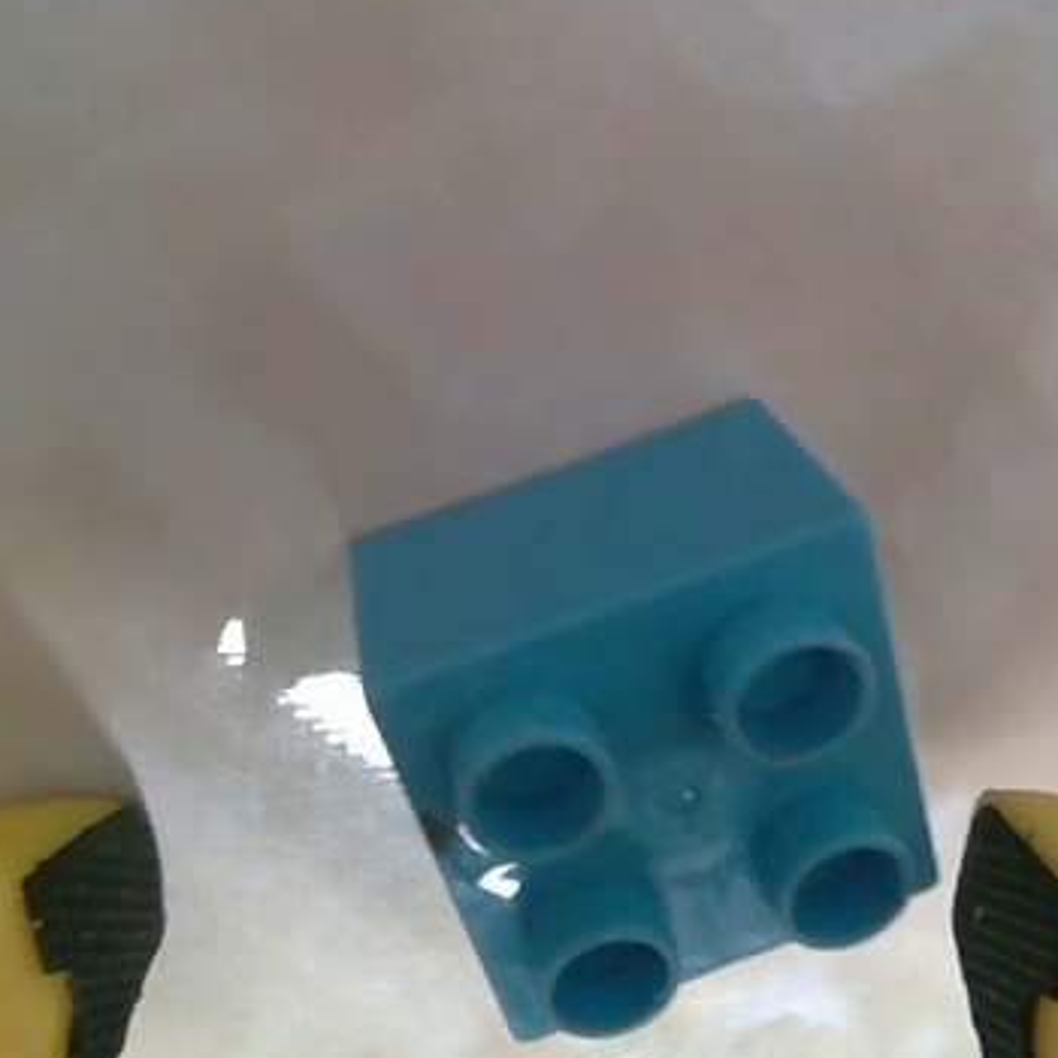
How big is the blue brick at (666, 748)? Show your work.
True size ≈ 3.5 cm
Edge pixels: (566, 470), (743, 959)
Size in the image = √((743 − 566)² + (959 − 470)²) = 520 px
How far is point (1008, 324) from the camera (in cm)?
8.9
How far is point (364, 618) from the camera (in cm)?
7.6
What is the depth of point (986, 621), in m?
0.099
